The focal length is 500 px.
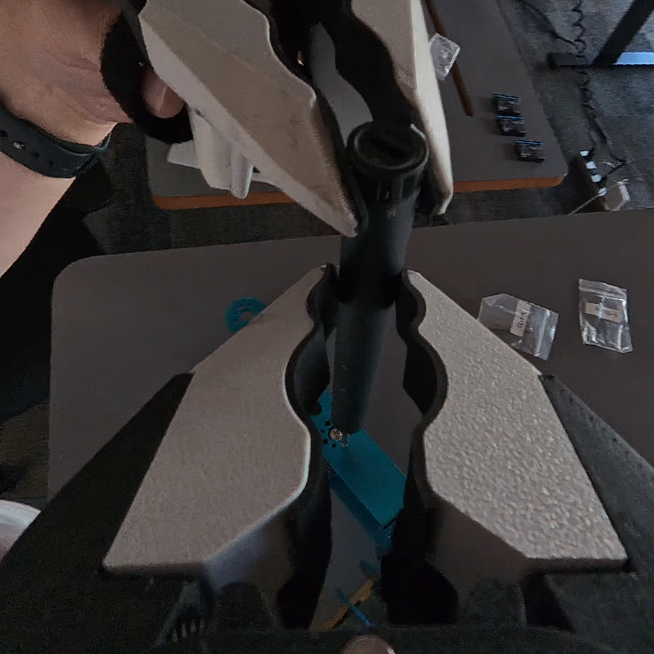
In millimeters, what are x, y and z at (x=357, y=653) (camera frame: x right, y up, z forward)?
(4, -34, 53)

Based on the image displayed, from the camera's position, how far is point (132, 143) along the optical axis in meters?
1.610

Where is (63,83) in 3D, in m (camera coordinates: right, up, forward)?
(-0.097, 0.091, 0.198)

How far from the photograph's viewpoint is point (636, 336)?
0.383 metres

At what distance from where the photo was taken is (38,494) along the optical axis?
1.192 metres

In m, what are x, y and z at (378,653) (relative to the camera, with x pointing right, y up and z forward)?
(0.006, -0.034, 0.052)

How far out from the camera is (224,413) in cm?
8.9

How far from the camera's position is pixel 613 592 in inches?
2.27

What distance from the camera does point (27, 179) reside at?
0.822 feet

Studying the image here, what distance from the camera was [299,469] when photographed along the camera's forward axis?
0.253ft

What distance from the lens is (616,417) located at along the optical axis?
35.4cm

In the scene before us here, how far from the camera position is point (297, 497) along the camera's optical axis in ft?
0.239
